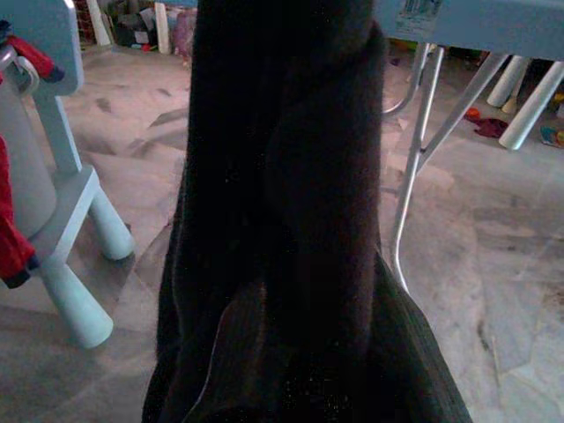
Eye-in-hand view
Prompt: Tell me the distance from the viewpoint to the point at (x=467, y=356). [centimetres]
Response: 84 centimetres from the camera.

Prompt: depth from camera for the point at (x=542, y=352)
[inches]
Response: The point at (x=542, y=352) sits about 34 inches away.

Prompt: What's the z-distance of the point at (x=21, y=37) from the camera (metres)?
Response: The camera is 0.59 metres from the point at (x=21, y=37).

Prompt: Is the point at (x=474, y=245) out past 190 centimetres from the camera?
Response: no

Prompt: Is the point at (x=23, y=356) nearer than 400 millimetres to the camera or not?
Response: no

